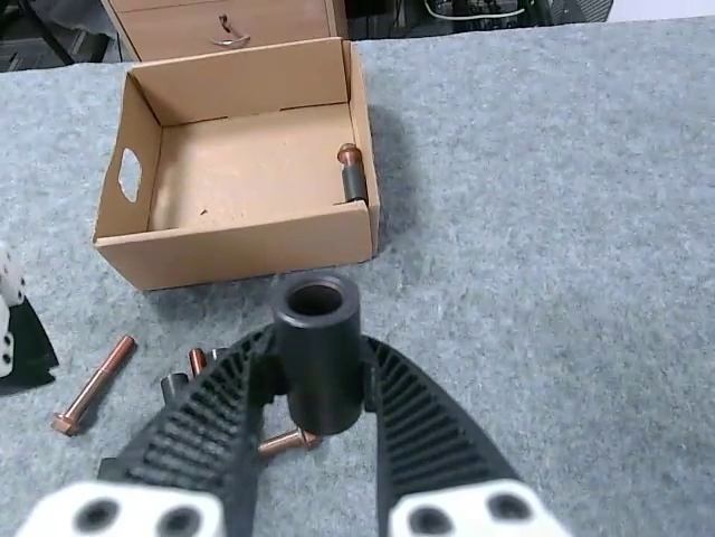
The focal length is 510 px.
Input: The black sleeve at pixel (318, 350) is how far from the camera? Roughly is fine. Say it as you would aloud.
Output: Eleven centimetres
Input: 20 centimetres: is point (602, 496) farther than that from the camera?
Output: Yes
Input: Estimate the distance that separates the black sleeve at pixel (318, 350) and point (644, 22). Roughly is fine. Say it as you would aloud.
Output: Fifty-three centimetres
